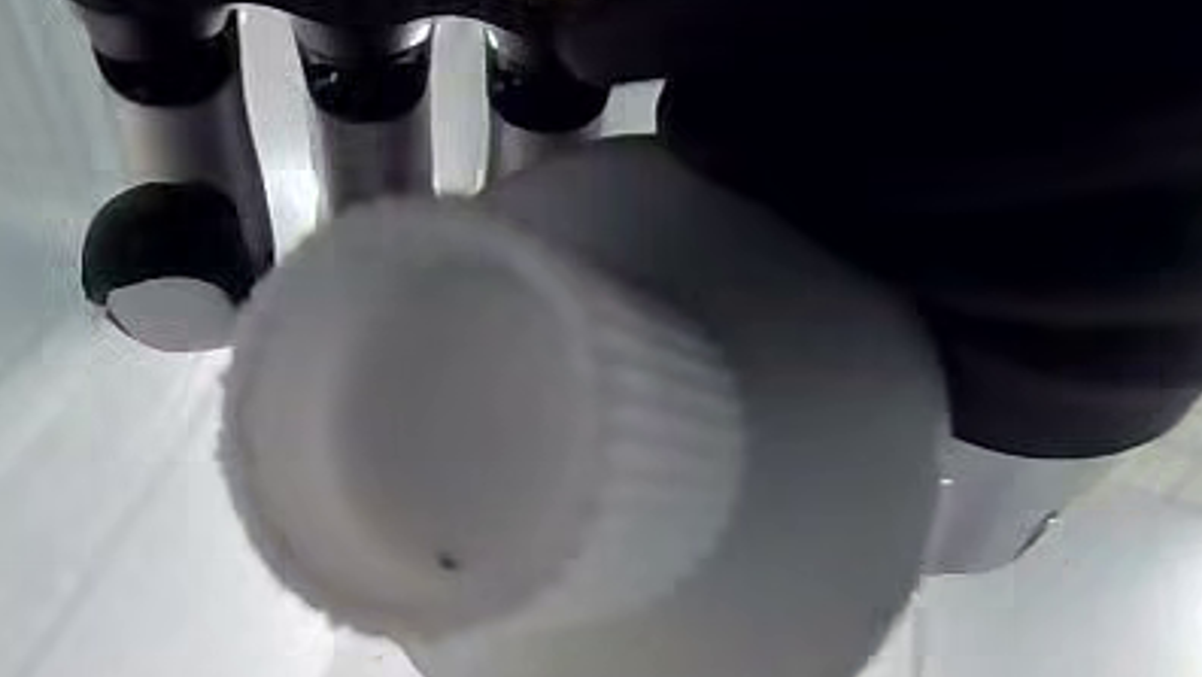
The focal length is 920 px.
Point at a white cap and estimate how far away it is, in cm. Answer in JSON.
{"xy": [481, 447], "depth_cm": 6.4}
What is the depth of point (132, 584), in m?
1.001
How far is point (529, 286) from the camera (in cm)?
6.2
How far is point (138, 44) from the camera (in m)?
0.108
